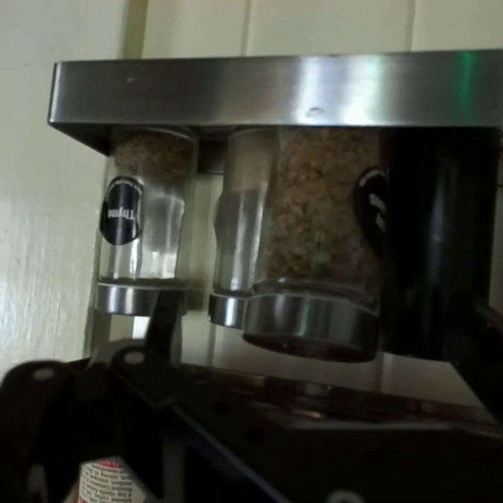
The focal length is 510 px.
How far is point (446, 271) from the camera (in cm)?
18.5
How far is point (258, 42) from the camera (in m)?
0.275
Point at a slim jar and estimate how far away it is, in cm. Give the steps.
Position in the image: (150, 170)
Edges: (100, 216), (188, 224)
Size in pixels = √((188 − 100)² + (224 − 216)²) = 88 px
Physical size ≈ 4.3 cm
Depth = focal length × physical size ÷ size in pixels = 510 × 4.3 ÷ 88 = 24.9 cm
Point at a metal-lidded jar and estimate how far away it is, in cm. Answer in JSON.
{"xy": [253, 145], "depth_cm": 21.2}
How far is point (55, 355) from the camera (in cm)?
27.4
